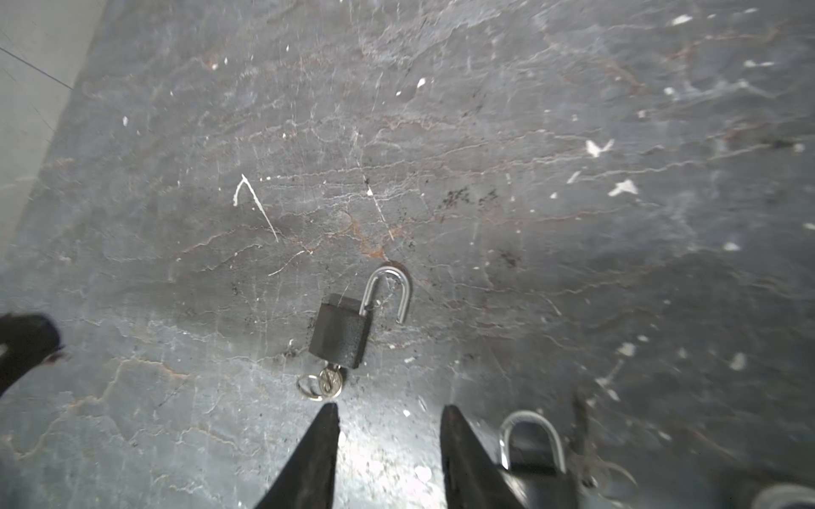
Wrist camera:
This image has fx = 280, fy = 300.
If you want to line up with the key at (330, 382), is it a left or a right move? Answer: Left.
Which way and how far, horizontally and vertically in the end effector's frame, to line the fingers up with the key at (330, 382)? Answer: 33 mm to the left, 51 mm down.
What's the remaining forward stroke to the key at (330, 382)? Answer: 57 mm.
